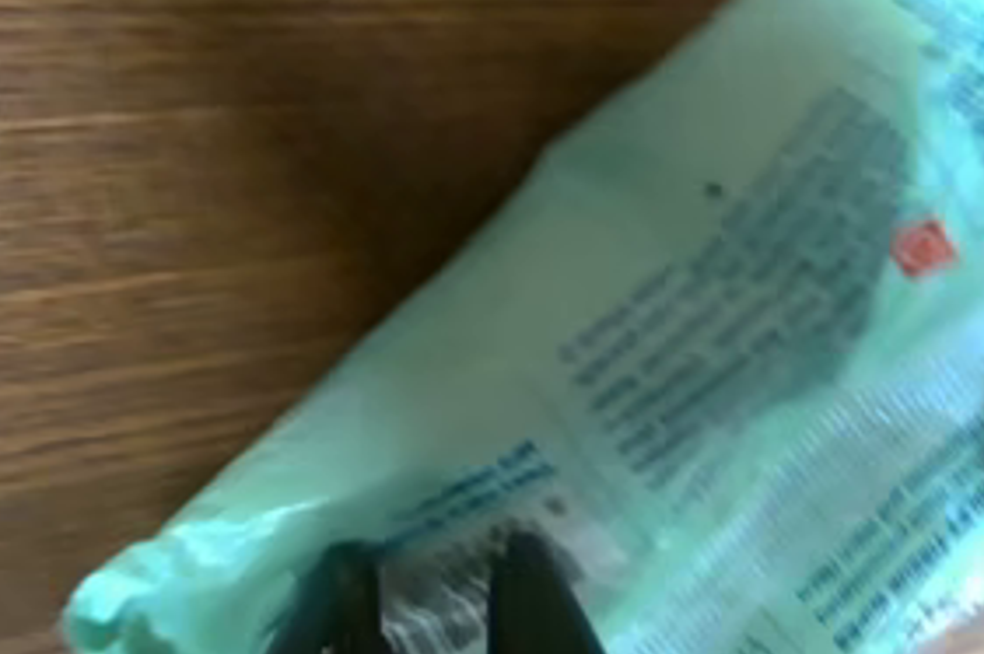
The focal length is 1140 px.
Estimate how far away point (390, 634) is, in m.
0.096
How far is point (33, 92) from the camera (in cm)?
9.6
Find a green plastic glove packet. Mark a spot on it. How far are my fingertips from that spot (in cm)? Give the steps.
Where the fingertips would meet: pixel (433, 606), depth ≈ 9.5 cm
Green plastic glove packet: pixel (873, 218), depth ≈ 10.4 cm
Forward = object depth - fingertip depth = 10.4 - 9.5 = 0.9 cm
Right of the fingertips ≈ 4.0 cm
Down from the fingertips ≈ -3.2 cm
Total distance = √(forward² + right² + down²) = √(0.9² + 4.0² + (-3.2)²) = 5.2 cm
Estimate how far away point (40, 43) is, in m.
0.096
